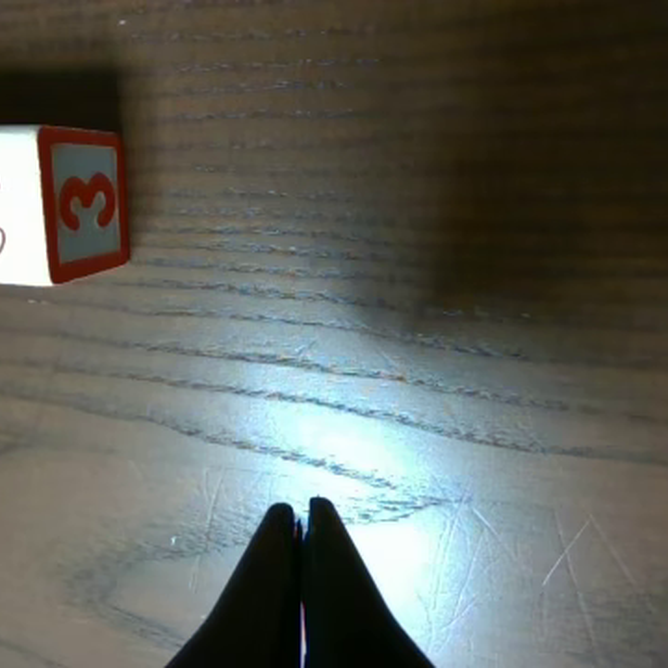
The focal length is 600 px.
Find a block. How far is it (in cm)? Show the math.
Location: (17, 186)
Endpoints: (16, 127), (16, 282)
Span in pixels = 282 − 127 = 155 px
Actual span ≈ 2.8 cm
Distance = focal length × actual span / span in pixels = 600 × 2.8 / 155 = 10.8 cm
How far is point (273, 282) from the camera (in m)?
0.131
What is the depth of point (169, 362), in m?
0.143
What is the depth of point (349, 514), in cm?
14.1
